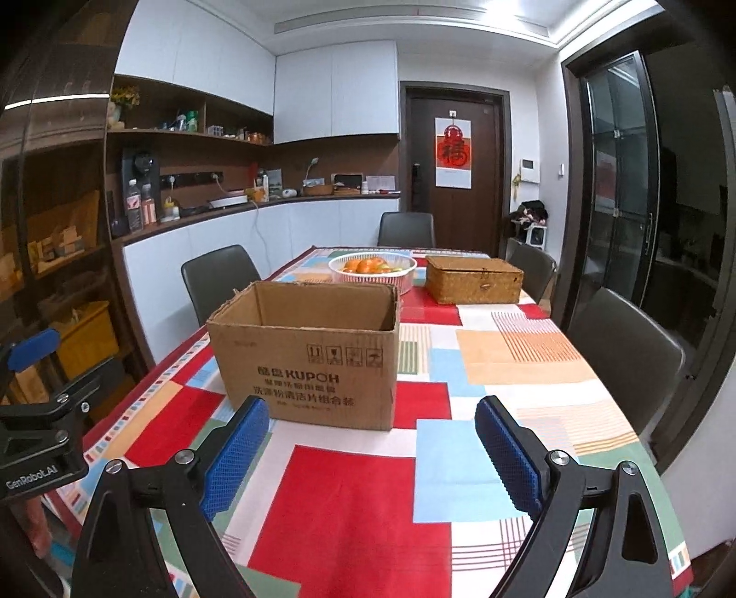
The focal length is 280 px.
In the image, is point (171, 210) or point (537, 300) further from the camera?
point (171, 210)

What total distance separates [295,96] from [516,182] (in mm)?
2015

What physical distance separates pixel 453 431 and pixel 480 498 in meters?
0.108

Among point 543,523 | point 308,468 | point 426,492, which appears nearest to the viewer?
point 543,523

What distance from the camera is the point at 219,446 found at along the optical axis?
2.92 inches

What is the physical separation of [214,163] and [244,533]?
2.222m

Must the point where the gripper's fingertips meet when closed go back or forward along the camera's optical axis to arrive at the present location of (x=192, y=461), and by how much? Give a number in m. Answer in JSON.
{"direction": "back", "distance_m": 0.065}

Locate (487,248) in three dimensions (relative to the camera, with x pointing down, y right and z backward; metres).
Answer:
(-0.665, 1.117, -2.536)

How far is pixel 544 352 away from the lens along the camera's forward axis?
502mm

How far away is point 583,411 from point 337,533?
391 mm

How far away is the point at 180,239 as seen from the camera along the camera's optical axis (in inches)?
40.63

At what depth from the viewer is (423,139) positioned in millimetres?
2177

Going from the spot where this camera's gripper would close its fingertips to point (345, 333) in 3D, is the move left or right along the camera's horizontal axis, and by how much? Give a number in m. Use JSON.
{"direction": "left", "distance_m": 0.028}

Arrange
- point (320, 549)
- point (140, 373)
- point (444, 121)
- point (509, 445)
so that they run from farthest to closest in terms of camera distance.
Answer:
point (444, 121), point (140, 373), point (320, 549), point (509, 445)

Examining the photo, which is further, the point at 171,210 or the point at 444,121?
the point at 444,121

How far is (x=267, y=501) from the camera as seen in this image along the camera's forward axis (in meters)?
0.246

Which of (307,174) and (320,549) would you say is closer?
(320,549)

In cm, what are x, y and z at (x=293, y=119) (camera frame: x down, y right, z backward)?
(-157.9, -63.1, -181.1)

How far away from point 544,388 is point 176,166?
2.045 metres

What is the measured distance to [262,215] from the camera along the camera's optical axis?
68.72 inches

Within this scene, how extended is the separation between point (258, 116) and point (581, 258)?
2.684 metres

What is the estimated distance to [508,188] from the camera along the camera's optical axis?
210.4cm

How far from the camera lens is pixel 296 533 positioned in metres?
0.215

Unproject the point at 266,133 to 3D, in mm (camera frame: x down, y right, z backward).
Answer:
(-1634, -941, -2011)

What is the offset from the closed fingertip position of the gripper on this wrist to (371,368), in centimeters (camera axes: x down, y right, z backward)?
(1.9, -0.2, -17.3)

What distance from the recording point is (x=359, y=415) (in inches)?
13.32

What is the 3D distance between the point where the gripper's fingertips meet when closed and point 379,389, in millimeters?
191
